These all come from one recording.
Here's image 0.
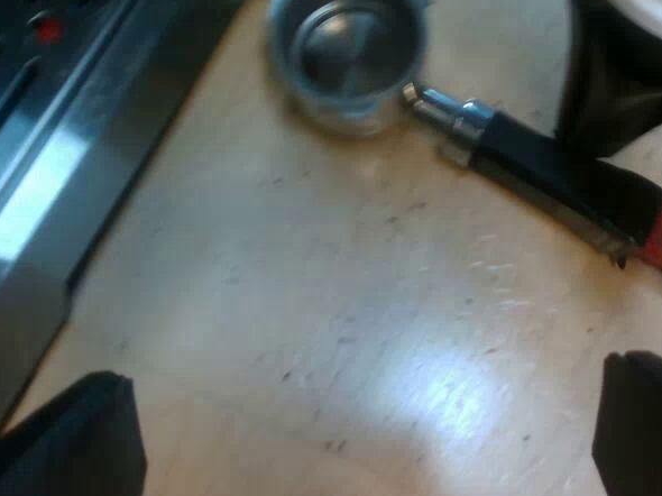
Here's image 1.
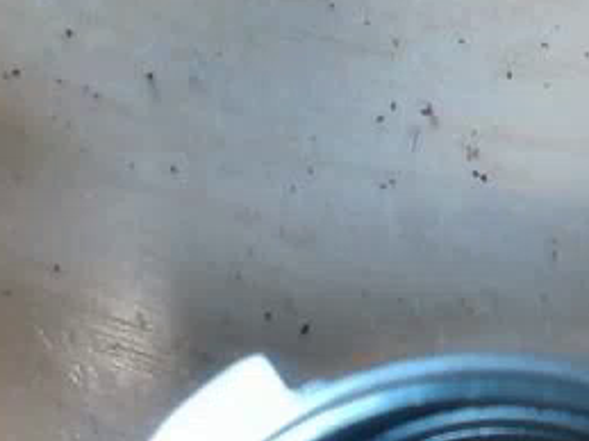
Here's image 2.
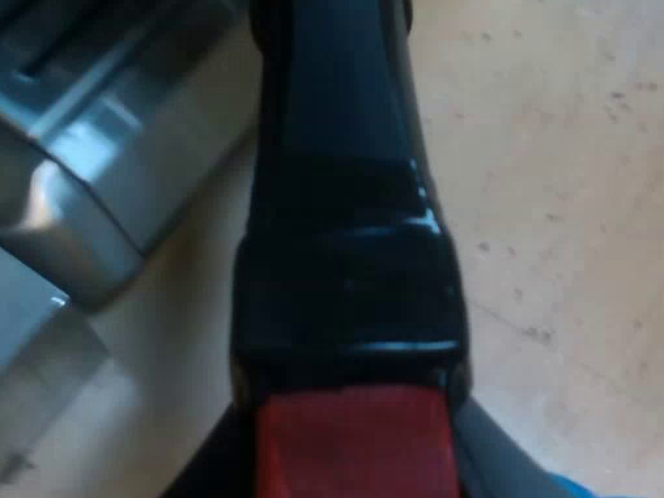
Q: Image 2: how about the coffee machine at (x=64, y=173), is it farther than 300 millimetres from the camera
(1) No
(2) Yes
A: (1) No
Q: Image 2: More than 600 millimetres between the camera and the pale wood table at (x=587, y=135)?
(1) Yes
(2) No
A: (2) No
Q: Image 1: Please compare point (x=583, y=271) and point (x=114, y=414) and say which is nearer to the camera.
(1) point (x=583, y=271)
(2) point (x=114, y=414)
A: (1) point (x=583, y=271)
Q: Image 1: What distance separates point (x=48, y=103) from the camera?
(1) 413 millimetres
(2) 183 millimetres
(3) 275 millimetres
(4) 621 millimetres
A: (3) 275 millimetres
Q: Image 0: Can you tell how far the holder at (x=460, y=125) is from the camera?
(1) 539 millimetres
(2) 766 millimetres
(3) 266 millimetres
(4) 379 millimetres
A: (3) 266 millimetres
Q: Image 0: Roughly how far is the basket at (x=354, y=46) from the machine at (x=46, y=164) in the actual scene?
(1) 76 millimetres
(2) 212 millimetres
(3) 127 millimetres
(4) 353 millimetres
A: (3) 127 millimetres
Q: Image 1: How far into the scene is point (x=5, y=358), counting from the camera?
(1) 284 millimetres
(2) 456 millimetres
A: (1) 284 millimetres
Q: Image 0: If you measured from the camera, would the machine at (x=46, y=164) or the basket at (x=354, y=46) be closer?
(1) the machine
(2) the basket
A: (1) the machine
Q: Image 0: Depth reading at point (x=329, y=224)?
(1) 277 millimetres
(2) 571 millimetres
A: (1) 277 millimetres
